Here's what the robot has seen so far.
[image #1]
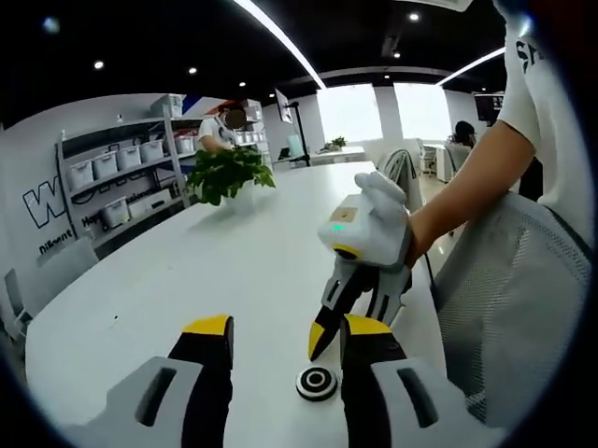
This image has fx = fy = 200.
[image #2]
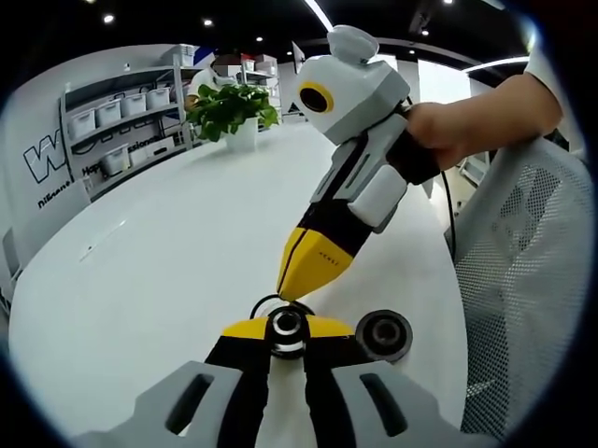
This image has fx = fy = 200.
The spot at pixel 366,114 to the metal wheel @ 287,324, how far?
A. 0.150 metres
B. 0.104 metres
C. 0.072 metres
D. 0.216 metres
A
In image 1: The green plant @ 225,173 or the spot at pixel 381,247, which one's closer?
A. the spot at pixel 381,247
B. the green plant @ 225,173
A
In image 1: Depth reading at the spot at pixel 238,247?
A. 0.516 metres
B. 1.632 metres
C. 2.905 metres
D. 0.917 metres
A
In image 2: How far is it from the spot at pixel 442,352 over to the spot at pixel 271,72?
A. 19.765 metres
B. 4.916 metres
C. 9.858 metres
B
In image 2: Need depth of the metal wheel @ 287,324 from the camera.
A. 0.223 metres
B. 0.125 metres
B
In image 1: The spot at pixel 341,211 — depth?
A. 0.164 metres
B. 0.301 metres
A
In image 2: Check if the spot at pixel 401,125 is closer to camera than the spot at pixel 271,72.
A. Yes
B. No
A
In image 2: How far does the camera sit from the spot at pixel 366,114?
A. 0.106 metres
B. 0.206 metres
A
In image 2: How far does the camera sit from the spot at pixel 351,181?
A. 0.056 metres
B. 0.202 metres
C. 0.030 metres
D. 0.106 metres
D
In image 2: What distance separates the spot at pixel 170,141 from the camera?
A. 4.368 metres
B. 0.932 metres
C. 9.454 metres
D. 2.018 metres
D
